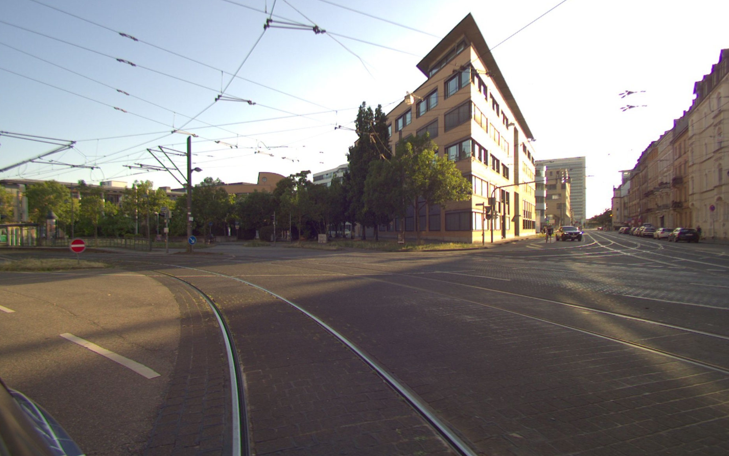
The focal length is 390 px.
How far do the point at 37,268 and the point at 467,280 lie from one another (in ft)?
59.2

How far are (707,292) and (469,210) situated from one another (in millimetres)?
30253

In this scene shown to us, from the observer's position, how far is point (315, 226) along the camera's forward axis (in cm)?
5338

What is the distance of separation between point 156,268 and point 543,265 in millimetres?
14912

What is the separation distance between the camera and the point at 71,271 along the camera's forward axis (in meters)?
15.2

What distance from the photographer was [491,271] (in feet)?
41.9

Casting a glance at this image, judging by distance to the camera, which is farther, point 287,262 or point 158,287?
point 287,262

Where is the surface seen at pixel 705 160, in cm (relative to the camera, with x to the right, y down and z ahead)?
(4018, -770, 4702)

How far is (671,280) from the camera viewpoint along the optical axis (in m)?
10.2

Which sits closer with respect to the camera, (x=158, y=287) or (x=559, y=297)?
(x=559, y=297)

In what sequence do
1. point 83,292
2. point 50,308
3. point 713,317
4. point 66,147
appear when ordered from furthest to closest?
point 66,147
point 83,292
point 50,308
point 713,317

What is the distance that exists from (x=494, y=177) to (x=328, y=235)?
2186 centimetres

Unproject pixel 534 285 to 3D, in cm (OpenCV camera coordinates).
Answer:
(413, 137, 963)

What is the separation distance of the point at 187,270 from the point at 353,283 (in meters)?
7.41

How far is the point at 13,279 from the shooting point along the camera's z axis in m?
13.0

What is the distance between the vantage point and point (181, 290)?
941 cm

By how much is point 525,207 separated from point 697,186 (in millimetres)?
30291

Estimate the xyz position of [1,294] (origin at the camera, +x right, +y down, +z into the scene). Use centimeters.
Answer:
(-901, 161, 950)

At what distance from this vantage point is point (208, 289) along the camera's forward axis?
31.8 feet

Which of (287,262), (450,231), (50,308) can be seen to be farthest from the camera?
(450,231)

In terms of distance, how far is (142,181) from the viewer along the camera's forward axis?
52.6 m

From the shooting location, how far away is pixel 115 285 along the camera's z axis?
1057 cm

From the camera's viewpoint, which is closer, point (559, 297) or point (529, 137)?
point (559, 297)
